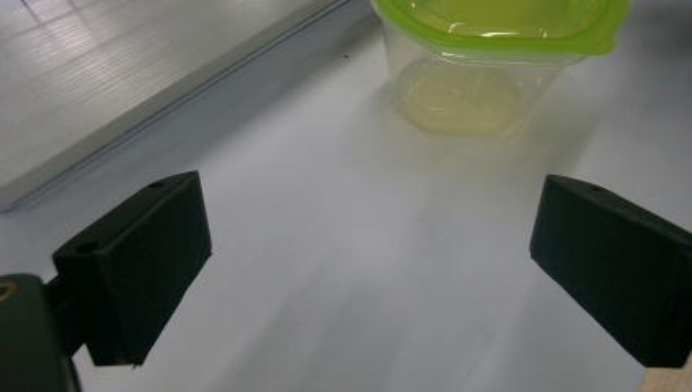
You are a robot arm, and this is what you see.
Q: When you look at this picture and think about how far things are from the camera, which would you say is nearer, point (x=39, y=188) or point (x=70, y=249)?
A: Point (x=70, y=249)
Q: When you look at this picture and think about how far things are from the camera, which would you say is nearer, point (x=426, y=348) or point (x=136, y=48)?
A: Point (x=426, y=348)
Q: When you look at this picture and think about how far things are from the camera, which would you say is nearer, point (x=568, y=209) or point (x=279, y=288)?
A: Point (x=568, y=209)
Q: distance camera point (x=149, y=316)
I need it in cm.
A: 6.8 cm
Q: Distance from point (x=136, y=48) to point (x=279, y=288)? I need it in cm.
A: 17.4 cm
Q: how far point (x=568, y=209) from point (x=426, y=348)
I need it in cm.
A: 7.1 cm
